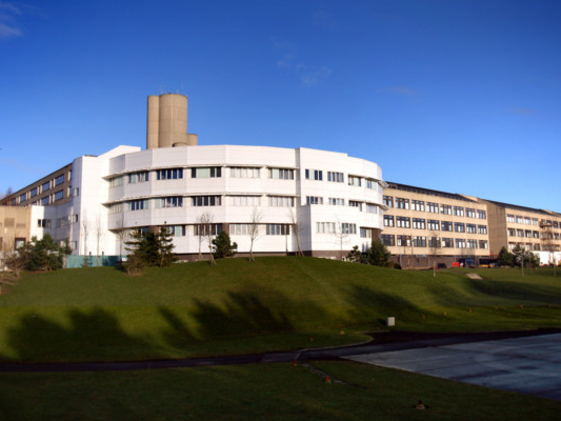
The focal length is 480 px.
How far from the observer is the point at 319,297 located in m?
41.9

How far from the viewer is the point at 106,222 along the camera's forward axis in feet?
252

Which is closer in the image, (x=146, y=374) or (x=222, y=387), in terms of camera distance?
(x=222, y=387)

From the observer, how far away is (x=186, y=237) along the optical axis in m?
68.2

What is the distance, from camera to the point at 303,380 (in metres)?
17.2

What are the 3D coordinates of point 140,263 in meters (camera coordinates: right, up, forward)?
(-14.53, -5.52, 50.78)

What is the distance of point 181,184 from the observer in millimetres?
68709

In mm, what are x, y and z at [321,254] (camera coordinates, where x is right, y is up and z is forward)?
(5800, -6159, 68104)

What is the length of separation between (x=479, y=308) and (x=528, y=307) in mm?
4241

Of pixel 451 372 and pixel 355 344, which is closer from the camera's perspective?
pixel 451 372

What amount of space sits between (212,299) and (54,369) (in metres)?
17.8

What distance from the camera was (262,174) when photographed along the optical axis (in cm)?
6961

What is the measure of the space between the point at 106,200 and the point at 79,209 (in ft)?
13.8

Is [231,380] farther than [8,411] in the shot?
Yes

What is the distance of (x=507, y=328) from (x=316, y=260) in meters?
27.5

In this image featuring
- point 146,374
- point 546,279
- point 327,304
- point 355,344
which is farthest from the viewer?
point 546,279

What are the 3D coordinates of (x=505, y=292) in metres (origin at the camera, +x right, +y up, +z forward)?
(24.21, -8.77, 51.31)

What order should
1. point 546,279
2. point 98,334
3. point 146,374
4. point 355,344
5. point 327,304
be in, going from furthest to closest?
point 546,279, point 327,304, point 98,334, point 355,344, point 146,374

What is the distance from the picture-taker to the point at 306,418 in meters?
12.0

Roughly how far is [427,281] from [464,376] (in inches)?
1433

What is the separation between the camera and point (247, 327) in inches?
1373

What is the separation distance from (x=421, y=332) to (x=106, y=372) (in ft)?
64.1

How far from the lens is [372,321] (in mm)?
37020
